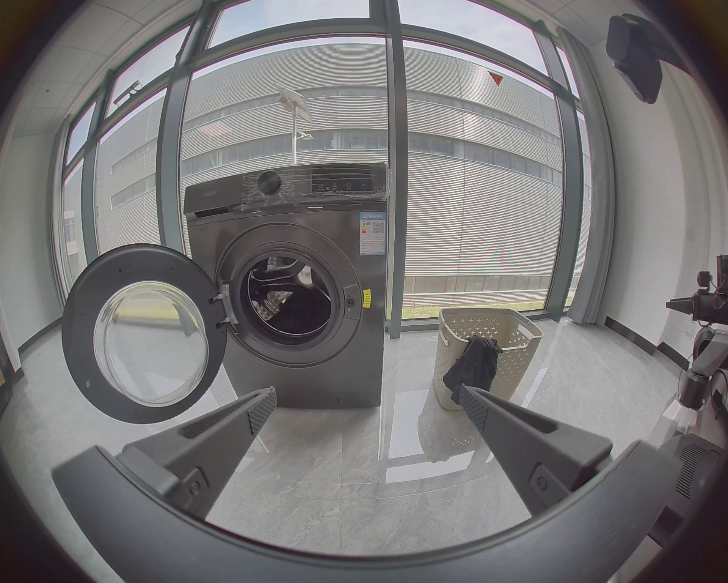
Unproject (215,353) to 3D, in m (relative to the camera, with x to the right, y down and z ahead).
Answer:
(-0.442, 0.188, 0.490)

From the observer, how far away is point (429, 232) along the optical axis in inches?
44.69

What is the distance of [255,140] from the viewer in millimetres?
910

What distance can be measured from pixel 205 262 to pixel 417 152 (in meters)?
1.159

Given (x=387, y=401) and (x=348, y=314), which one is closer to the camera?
(x=348, y=314)

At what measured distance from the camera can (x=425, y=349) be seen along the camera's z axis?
109.6cm

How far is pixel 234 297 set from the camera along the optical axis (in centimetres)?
53.8

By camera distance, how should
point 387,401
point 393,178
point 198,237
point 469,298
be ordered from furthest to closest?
point 469,298, point 393,178, point 387,401, point 198,237

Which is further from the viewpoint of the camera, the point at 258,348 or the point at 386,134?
the point at 386,134

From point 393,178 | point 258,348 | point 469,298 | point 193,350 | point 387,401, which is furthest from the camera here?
point 469,298

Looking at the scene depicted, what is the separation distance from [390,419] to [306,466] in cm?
35.0

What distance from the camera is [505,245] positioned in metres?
1.189

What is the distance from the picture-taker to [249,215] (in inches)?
17.96

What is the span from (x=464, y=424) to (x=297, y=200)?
36.64 inches

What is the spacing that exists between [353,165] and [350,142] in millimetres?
734

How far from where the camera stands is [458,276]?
1.250 meters

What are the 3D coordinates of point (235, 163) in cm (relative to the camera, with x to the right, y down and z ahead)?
(-78.2, -78.6, 94.3)

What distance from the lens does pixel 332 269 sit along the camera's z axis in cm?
52.8

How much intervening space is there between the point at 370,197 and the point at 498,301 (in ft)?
4.568

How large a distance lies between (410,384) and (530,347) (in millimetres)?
530

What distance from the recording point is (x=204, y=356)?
0.396 m

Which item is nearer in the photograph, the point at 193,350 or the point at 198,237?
the point at 193,350

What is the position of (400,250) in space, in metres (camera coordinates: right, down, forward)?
(0.201, -0.217, 1.031)
